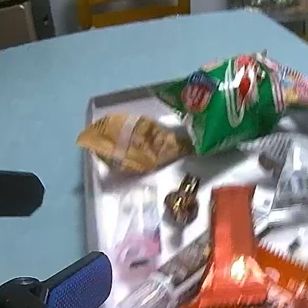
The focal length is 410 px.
### When you look at this photo, can you tell me which of the two, the tan packet located at (131, 138) or the silver wrapper located at (307, 177), is positioned farther away from the camera that took it?
the tan packet

### From where this photo was taken, how far away is the orange wrapper located at (236, 259), in inches? No need to be exact. Don't use digits.
eight inches

### Which one is more distant from the lens: the point at (154, 220) or the point at (178, 103)?
the point at (178, 103)

### Could you check which is nearer to the camera, the point at (137, 249) or the green puffed bag located at (230, 107)?
the point at (137, 249)

